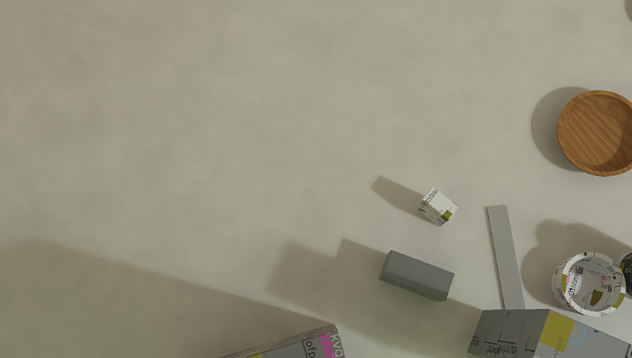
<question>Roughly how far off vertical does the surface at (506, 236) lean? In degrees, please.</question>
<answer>90°</answer>
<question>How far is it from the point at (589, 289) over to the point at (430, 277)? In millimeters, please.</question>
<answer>178 millimetres</answer>
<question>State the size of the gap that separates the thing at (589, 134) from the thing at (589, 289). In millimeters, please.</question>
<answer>82 millimetres</answer>
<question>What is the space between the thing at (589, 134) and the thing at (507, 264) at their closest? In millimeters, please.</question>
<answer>79 millimetres</answer>
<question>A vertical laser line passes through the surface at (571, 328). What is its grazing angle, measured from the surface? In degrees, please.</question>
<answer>90°</answer>
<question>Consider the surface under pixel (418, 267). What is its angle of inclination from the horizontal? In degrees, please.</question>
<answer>0°</answer>
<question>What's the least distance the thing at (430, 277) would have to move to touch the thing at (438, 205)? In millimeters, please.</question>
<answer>47 millimetres</answer>
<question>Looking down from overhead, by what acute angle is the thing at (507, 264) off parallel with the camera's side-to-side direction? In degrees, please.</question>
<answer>83°</answer>
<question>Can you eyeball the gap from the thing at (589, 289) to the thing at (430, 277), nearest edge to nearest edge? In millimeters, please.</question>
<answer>107 millimetres</answer>
